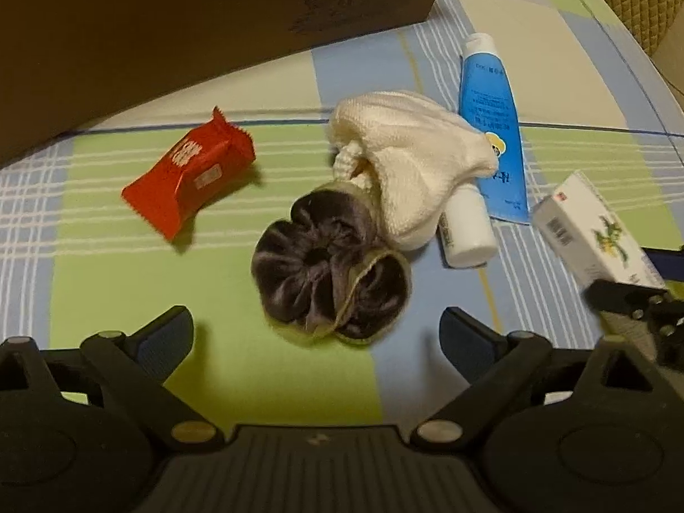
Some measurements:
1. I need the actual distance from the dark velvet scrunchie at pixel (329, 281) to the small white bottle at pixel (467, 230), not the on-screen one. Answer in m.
0.08m or so.
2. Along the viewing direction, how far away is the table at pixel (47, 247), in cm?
Approximately 18cm.
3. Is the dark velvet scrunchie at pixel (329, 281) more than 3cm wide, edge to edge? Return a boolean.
true
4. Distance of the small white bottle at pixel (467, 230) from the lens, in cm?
Its depth is about 20cm.
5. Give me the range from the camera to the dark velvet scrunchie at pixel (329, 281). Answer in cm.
Looks like 17cm.
